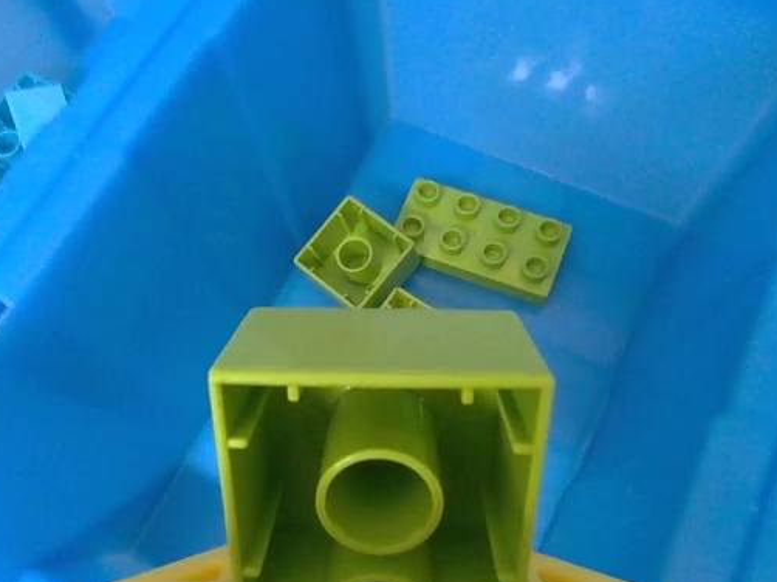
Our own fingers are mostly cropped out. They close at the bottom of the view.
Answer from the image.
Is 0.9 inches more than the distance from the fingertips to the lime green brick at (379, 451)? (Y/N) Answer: N
